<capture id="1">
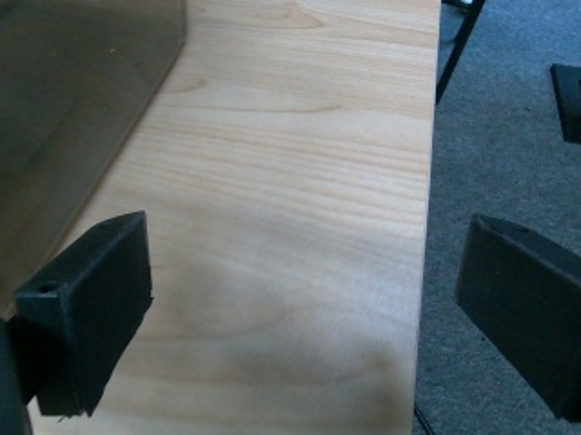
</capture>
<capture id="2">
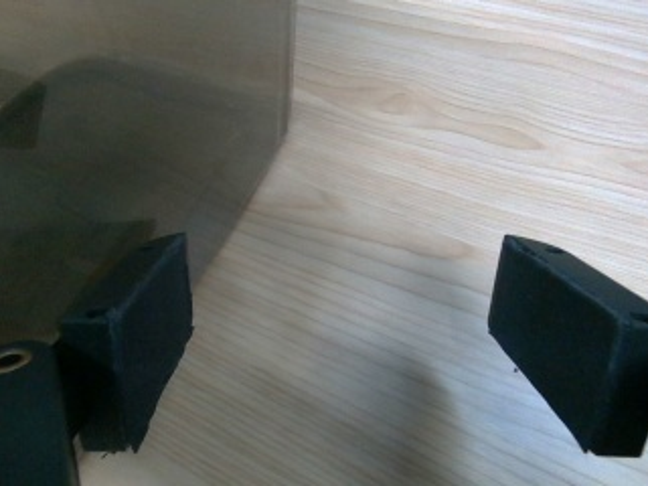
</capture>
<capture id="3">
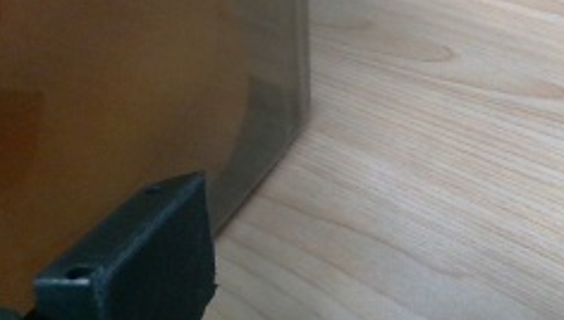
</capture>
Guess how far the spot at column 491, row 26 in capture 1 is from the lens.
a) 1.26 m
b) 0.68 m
a) 1.26 m
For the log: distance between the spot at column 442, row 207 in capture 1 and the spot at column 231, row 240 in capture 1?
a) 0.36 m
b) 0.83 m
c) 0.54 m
b) 0.83 m
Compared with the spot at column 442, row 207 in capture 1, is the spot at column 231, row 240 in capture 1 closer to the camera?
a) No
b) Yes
b) Yes
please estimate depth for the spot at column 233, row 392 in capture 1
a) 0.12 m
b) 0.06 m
a) 0.12 m
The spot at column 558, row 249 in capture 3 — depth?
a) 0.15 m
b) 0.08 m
a) 0.15 m
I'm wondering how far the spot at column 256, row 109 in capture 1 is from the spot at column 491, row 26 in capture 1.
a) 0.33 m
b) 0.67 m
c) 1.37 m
c) 1.37 m
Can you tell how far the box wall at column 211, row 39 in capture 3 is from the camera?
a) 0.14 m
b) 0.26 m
a) 0.14 m
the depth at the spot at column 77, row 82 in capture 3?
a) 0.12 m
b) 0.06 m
a) 0.12 m
